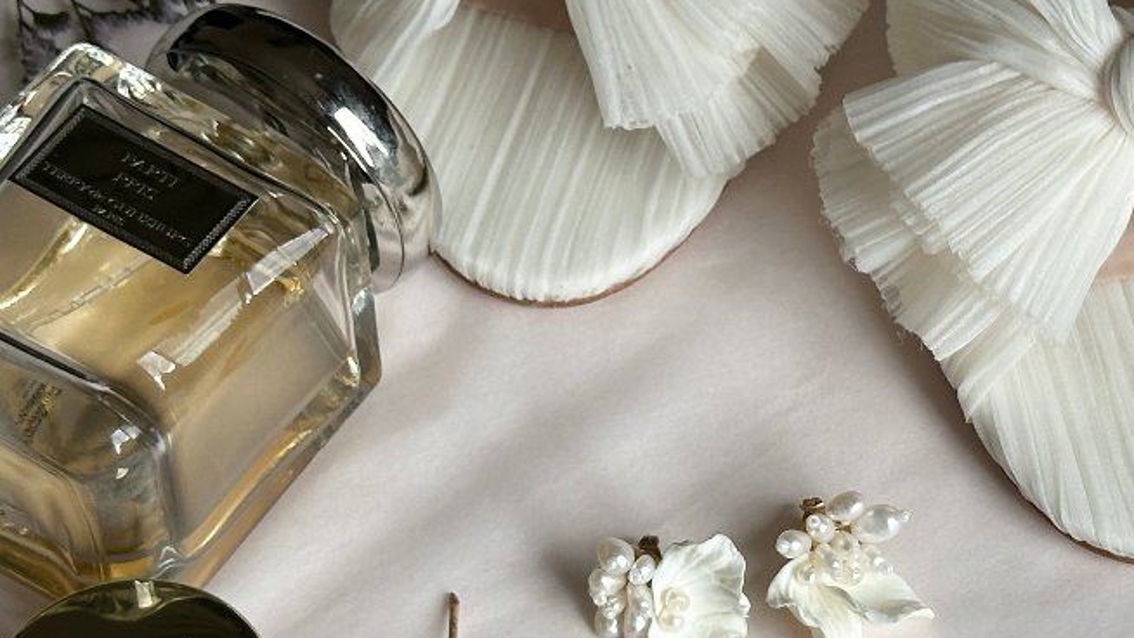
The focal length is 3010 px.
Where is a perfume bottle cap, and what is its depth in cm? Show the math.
Position in the image: (314, 111)
Edge pixels: (196, 13), (432, 219)
Span in the image = sqrt((432 - 196)^2 + (219 - 13)^2) = 313 px
Physical span ≈ 4.7 cm
Distance = focal length * physical span / span in the image = 3010 * 4.7 / 313 = 45.2 cm
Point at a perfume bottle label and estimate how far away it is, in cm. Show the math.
Position in the image: (132, 189)
Edge pixels: (39, 149), (228, 227)
Span in the image = sqrt((228 - 39)^2 + (227 - 149)^2) = 204 px
Physical span ≈ 3.0 cm
Distance = focal length * physical span / span in the image = 3010 * 3.0 / 204 = 44.3 cm
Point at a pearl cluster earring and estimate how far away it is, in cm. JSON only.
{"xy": [843, 572], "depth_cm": 46.1}
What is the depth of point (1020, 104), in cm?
44.3
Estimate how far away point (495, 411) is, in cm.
48.4
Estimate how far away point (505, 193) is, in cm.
48.8
